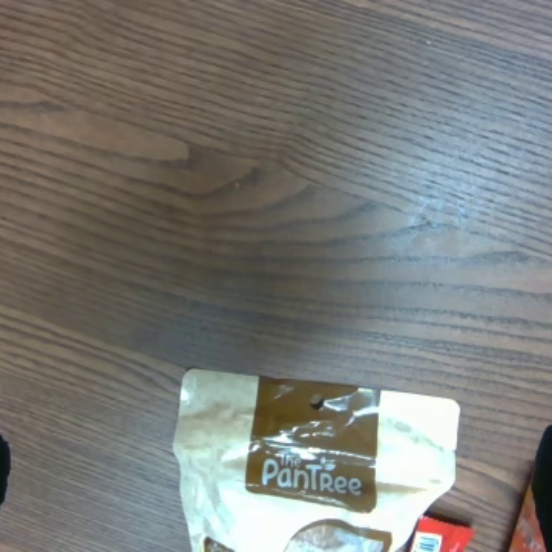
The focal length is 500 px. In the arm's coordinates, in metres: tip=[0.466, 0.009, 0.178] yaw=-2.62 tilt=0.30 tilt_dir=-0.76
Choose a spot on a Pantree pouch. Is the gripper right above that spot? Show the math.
Pantree pouch: pixel (316, 460)
Where the gripper would land: (291, 284)
Offset right in the image ≈ 0.017 m
Offset up in the image ≈ -0.094 m
Image right, in the arm's axes = (cos(yaw), sin(yaw)) = (cos(-2.62), sin(-2.62)) = (-0.867, -0.498)
Image up, in the arm's axes = (-sin(yaw), cos(yaw)) = (0.498, -0.867)
Move = offset right × image right + offset up × image up = 0.017 × (-0.867, -0.498) + (-0.094) × (0.498, -0.867) = (-0.062, 0.073) m
Goal = tip + move = (0.466, 0.009) + (-0.062, 0.073) = (0.404, 0.082) m
Length of the move = √((-0.062)² + 0.073²) = 0.096 m
Lined up (within 0.02 m)? 0.096 ≥ 0.02, so no
